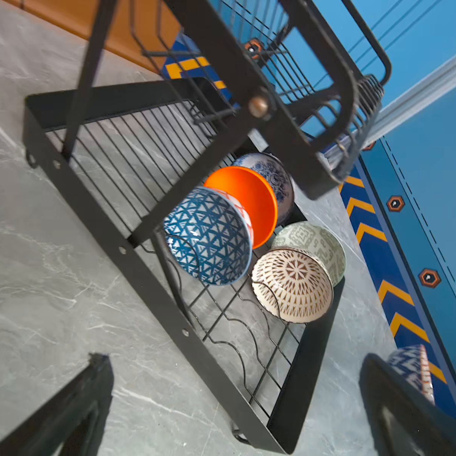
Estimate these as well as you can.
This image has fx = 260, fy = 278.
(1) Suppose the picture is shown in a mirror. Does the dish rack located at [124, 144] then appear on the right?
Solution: yes
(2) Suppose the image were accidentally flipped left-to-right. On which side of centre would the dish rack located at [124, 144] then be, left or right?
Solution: right
